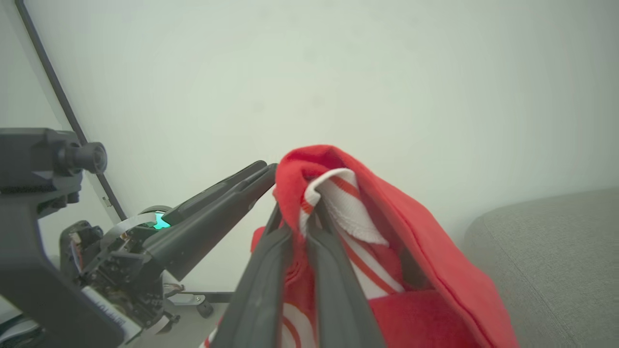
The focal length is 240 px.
Distance from camera to pixel 562,152 minus distance to pixel 208,240: what is it in cm? Use a full sentence. Answer: From the camera, pixel 562,152 is more distant than pixel 208,240 by 30.9 cm.
Which is closest to the camera between pixel 467,231 and pixel 560,86? Use a full sentence. Answer: Comparing pixel 467,231 and pixel 560,86, the smaller distance from the camera belongs to pixel 560,86.
Let me know the depth of pixel 475,16. I need it in cm. Use a full sentence. Answer: The z-distance from the camera to pixel 475,16 is 39.4 cm.
Could you work out the distance between pixel 436,26 and pixel 475,16 in cm? Use a full sentence. Answer: The 3D distance between pixel 436,26 and pixel 475,16 comes to 6.5 cm.
please estimate depth for pixel 401,95
I need it in cm. Use a full sentence. Answer: Judging by eye, pixel 401,95 is 47.9 cm from the camera.
How far is pixel 436,26 from me, looking through this camera in cm? Use a full sentence. Answer: Judging by eye, pixel 436,26 is 41.7 cm from the camera.
What is the true 3D distance from pixel 560,86 to pixel 467,231 in cm? Tell me briefly. Answer: Straight-line distance, pixel 560,86 to pixel 467,231: 32.4 cm.
